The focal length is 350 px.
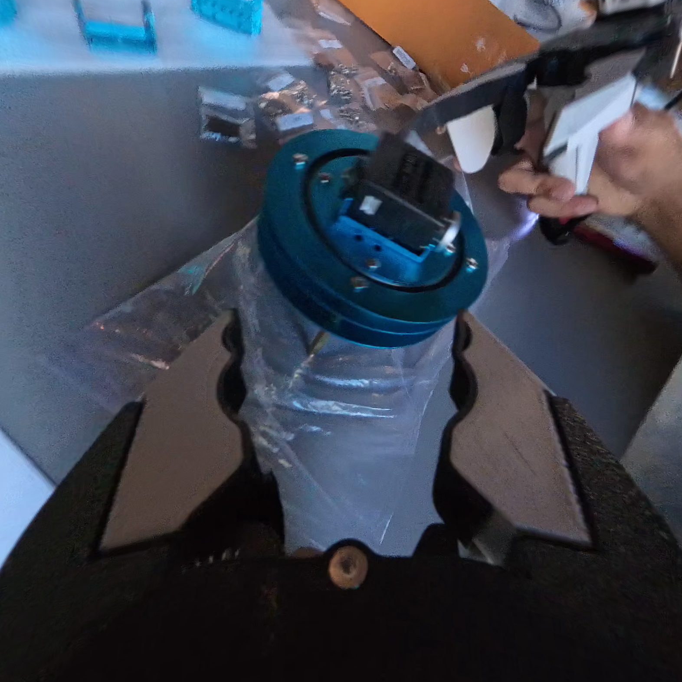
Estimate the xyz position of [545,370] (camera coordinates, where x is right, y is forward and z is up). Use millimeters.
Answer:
(167, 278, -24)

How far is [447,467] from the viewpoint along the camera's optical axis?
7.3 cm

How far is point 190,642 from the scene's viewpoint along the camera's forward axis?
0.147 feet

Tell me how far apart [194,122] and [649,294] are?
494mm

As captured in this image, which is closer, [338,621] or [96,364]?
[338,621]

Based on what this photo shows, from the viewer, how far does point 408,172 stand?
0.502ft

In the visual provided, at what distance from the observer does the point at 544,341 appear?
11.51 inches

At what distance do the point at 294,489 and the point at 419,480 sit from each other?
74mm

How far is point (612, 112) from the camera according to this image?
0.564ft

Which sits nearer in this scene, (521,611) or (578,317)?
(521,611)

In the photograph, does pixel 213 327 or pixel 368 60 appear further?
pixel 368 60

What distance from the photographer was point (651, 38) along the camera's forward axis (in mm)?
195

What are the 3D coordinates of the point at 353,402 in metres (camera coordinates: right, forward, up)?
(0.008, 0.207, -0.037)

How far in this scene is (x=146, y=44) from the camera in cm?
26.3

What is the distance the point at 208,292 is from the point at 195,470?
0.498 ft

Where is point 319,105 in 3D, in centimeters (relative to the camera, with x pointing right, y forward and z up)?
(-1.8, 31.6, 21.2)

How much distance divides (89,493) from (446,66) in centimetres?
50.8

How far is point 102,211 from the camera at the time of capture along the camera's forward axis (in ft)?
0.670

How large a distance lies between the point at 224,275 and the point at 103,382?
8.5 centimetres

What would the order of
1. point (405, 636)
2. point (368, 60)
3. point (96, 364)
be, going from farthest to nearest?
1. point (368, 60)
2. point (96, 364)
3. point (405, 636)

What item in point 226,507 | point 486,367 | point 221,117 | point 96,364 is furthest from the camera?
point 221,117

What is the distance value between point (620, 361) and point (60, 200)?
0.446 metres

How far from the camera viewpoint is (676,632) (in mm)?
47
